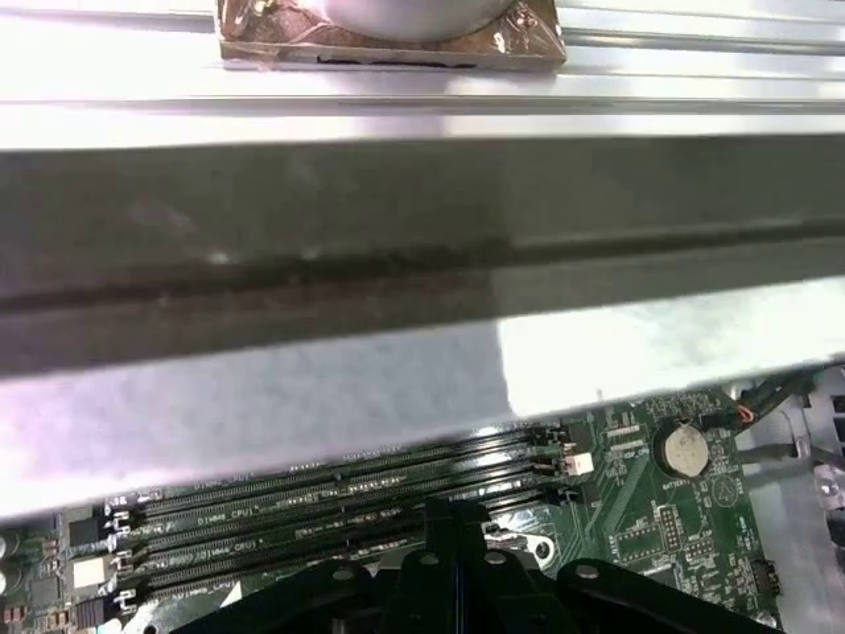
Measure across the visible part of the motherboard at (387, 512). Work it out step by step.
Real size ≈ 25.0 cm
Endpoints: (45, 517), (751, 508)
Size in pixels = √((751 - 45)² + (517 - 508)²) = 706 px
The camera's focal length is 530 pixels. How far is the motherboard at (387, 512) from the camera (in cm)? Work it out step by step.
Distance from the camera = focal length · real size / size in pixels = 530 · 25.0 / 706 = 18.8 cm
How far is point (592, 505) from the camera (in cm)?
19.2
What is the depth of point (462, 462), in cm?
18.1
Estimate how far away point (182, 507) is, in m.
0.157
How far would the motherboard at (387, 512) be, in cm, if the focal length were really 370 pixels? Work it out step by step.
Distance from the camera = focal length · real size / size in pixels = 370 · 25.0 / 706 = 13.1 cm
